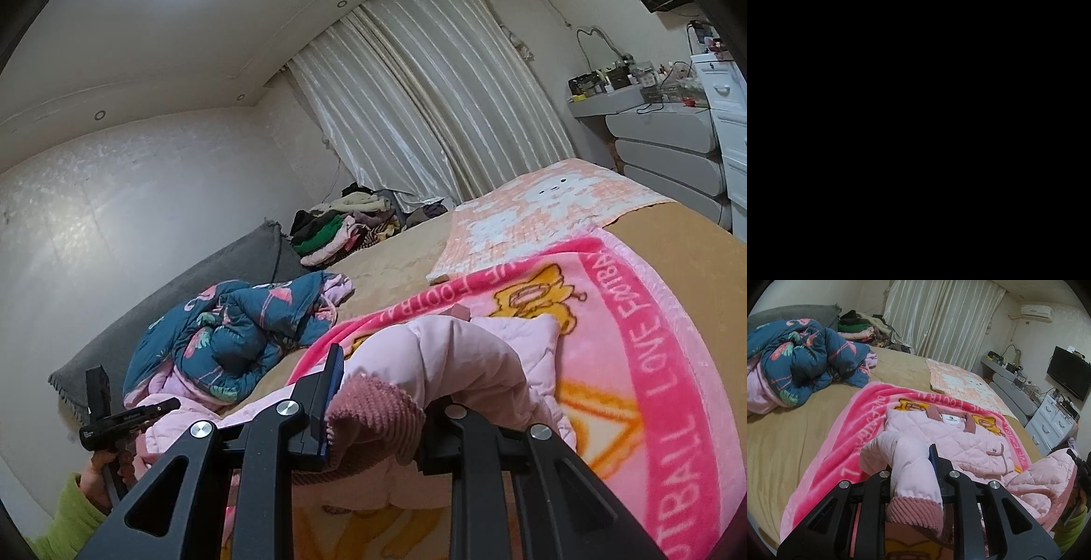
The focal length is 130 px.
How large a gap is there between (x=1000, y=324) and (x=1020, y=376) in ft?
4.594

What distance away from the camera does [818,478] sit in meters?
0.247

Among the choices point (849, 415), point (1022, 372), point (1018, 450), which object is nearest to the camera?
point (849, 415)

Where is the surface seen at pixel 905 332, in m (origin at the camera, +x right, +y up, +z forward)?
(-0.268, 1.715, 2.268)

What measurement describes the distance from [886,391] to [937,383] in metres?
0.455

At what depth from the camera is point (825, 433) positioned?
0.392 m

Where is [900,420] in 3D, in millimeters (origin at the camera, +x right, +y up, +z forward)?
(-59, -10, 429)

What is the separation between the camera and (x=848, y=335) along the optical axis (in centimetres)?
143.6

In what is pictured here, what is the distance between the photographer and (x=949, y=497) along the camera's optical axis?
64 mm

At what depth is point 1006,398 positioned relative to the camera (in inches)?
68.40

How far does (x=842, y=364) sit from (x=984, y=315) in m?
2.856

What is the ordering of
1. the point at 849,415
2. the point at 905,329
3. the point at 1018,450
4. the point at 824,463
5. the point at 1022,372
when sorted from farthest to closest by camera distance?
the point at 905,329
the point at 1022,372
the point at 1018,450
the point at 849,415
the point at 824,463

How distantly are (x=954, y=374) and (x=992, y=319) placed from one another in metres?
2.162

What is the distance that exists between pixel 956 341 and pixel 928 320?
2.379 feet

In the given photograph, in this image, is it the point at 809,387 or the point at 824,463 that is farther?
the point at 809,387

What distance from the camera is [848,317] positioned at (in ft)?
4.505

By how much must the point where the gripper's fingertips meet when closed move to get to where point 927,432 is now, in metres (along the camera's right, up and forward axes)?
(0.030, -0.012, 0.279)

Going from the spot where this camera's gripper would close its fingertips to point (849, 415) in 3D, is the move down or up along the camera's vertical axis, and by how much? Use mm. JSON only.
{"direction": "up", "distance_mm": 43}

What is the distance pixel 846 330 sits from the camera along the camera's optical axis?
1.413m

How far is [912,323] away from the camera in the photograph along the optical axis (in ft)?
7.014

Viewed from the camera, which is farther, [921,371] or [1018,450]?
[921,371]

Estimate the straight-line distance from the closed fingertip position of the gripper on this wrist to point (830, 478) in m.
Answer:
0.286

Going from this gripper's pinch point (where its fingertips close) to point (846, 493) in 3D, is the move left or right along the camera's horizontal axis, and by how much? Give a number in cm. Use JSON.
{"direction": "left", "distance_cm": 4.1}

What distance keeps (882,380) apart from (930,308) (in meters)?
2.181

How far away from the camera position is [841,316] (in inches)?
54.39

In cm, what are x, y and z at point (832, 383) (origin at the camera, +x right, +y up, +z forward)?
(-50.4, 19.4, 63.6)

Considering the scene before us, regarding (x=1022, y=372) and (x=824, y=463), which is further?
(x=1022, y=372)
